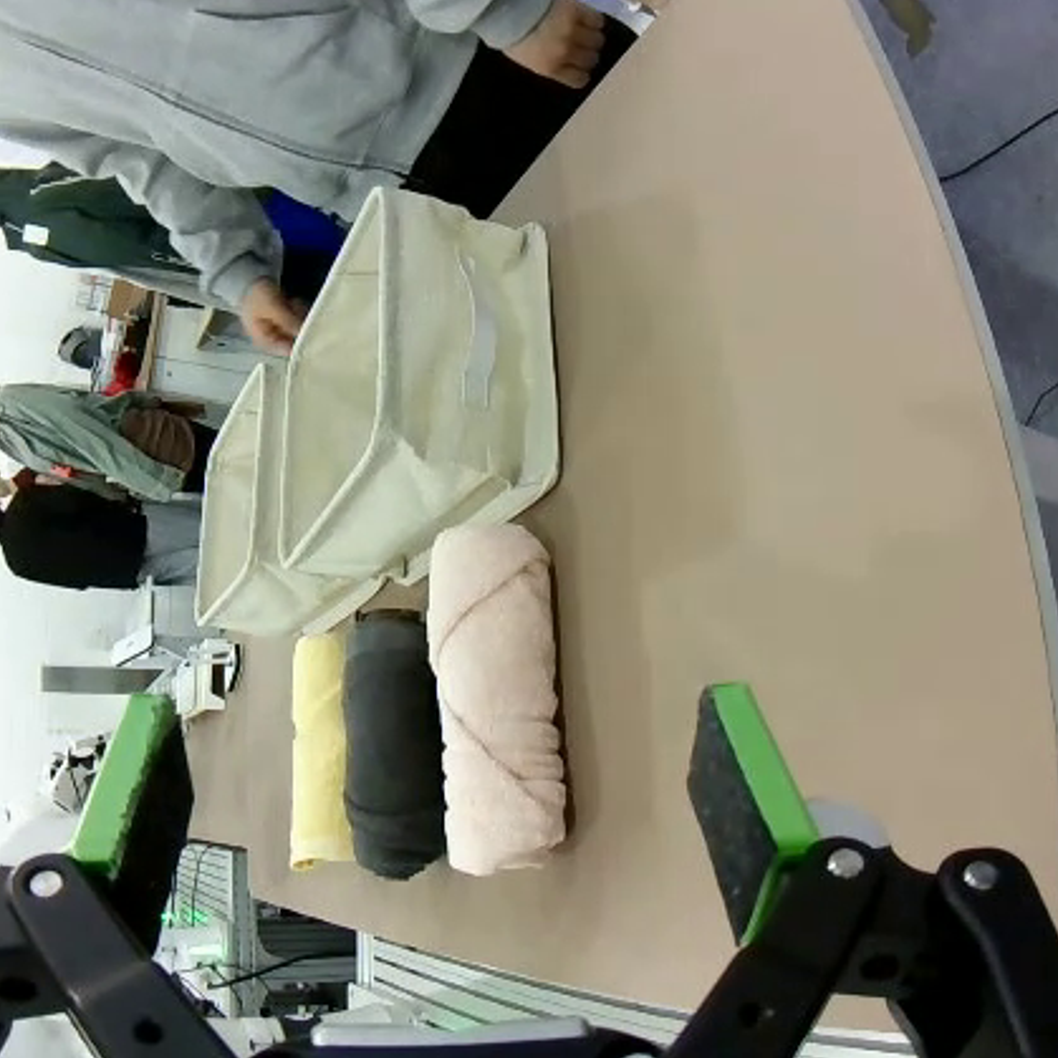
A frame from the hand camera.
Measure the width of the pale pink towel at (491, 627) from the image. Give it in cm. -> That'd be about 6.8 cm.
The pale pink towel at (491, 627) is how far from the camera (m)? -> It's 0.541 m away.
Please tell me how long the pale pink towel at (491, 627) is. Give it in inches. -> I'd say 8.3 in.
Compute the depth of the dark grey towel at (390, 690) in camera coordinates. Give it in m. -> Somewhere near 0.671 m.
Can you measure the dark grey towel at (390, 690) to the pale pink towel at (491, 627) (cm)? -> Looks like 16.3 cm.
